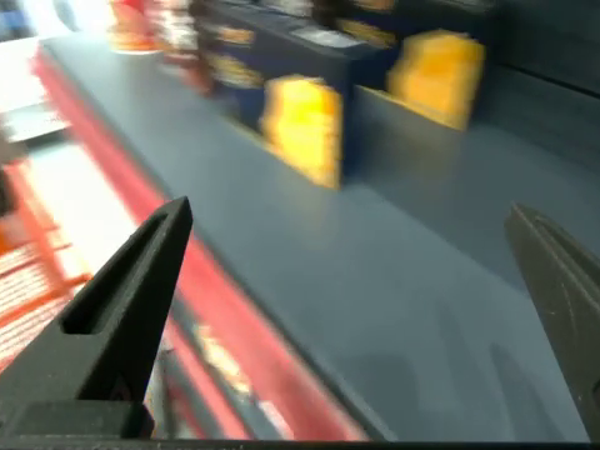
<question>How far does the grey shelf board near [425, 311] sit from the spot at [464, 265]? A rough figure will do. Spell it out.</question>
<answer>five centimetres</answer>
